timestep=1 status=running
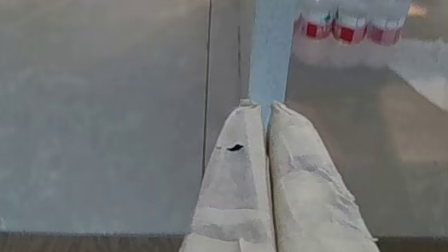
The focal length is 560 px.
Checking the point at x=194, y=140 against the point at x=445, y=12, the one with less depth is the point at x=194, y=140.
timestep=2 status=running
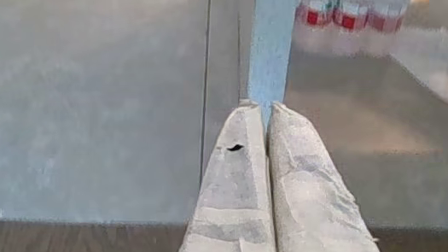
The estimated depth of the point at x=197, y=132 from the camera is 955 millimeters.
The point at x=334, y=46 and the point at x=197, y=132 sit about 314 millimeters from each other.
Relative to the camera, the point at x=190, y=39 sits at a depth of 1107 millimeters.
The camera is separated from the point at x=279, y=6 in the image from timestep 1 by 534 millimeters.
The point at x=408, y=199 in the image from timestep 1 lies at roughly 893 millimeters from the camera.
